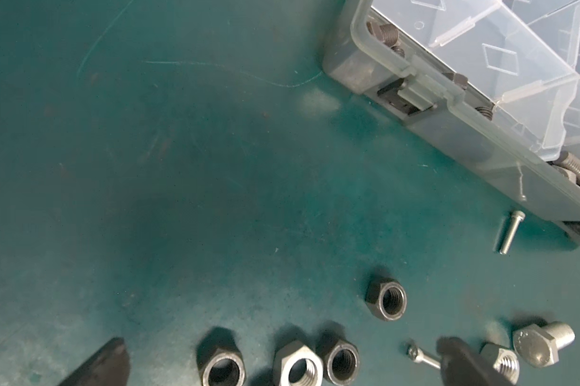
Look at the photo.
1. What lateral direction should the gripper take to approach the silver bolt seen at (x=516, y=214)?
Right
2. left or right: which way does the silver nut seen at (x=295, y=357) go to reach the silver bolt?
Right
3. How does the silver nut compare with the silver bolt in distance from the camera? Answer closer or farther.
Closer
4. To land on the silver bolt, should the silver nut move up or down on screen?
Up
